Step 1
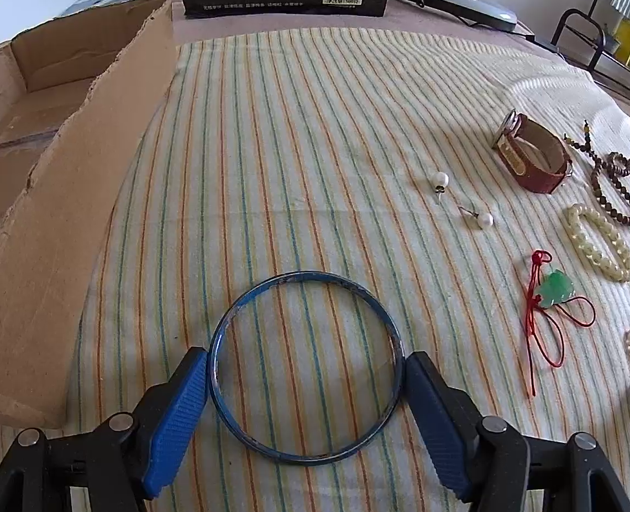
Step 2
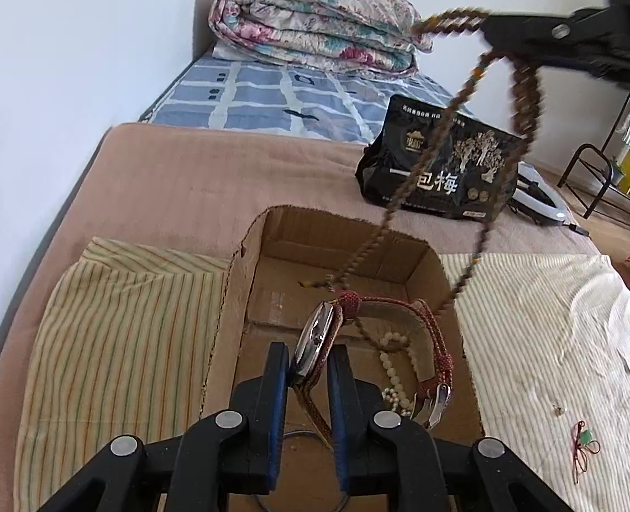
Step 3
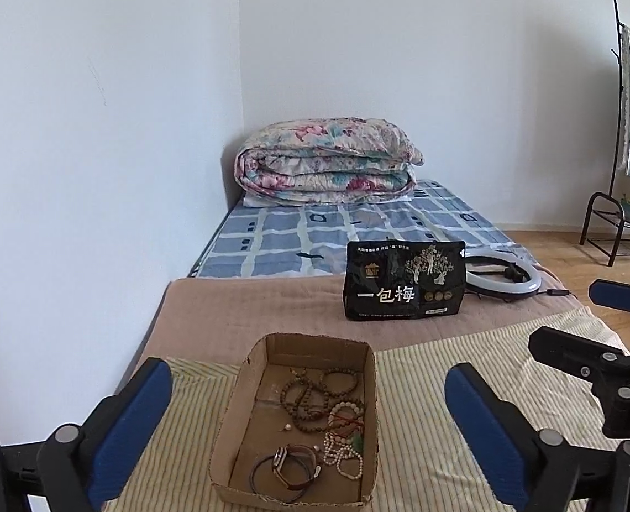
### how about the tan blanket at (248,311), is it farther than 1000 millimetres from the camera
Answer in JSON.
{"answer": false}

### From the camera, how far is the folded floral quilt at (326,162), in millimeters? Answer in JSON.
{"answer_mm": 1290}

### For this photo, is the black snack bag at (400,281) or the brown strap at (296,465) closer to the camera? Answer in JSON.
{"answer": "brown strap"}

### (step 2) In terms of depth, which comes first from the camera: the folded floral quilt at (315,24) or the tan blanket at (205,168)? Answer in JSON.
{"answer": "tan blanket"}

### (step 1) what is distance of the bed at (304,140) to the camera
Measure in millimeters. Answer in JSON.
{"answer_mm": 175}

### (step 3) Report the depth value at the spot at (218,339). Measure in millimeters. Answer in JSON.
{"answer_mm": 583}

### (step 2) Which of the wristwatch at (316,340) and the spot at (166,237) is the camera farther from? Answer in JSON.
{"answer": "spot at (166,237)"}

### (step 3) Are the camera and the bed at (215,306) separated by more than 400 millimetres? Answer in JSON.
{"answer": true}

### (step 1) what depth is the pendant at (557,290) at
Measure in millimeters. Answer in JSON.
{"answer_mm": 137}

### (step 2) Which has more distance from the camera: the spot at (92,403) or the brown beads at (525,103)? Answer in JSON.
{"answer": "spot at (92,403)"}

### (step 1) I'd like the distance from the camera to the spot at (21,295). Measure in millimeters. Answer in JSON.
{"answer_mm": 70}

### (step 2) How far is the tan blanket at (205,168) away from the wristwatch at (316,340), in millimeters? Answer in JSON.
{"answer_mm": 385}

